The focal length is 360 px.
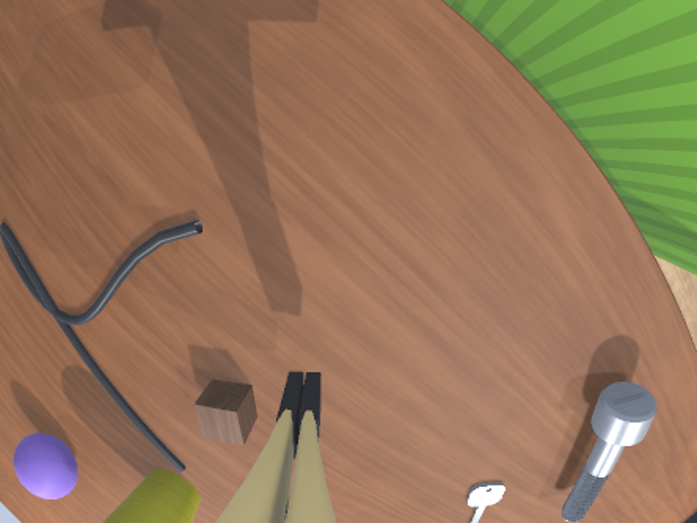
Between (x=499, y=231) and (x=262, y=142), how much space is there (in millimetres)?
111

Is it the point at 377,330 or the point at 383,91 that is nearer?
the point at 383,91

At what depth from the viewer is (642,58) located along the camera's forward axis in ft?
0.838

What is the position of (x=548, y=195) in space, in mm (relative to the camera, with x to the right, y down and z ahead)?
(90, -28, 141)

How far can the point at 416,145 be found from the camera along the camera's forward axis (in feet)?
0.463

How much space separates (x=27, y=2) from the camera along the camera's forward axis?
0.414 feet

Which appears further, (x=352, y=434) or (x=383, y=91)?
(x=352, y=434)

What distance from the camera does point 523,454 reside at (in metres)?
0.186

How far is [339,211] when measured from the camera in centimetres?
15.2

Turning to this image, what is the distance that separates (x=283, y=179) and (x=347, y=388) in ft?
0.358

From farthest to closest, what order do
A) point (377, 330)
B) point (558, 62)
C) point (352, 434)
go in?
1. point (558, 62)
2. point (352, 434)
3. point (377, 330)

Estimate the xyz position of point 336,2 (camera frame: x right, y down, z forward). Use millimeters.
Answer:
(-4, -111, 125)

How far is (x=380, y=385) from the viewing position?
17.6cm

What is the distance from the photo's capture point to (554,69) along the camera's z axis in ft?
1.436

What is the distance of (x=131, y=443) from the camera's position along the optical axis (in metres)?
0.219

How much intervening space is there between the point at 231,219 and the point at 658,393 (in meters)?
0.287

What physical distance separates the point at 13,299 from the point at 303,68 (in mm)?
281
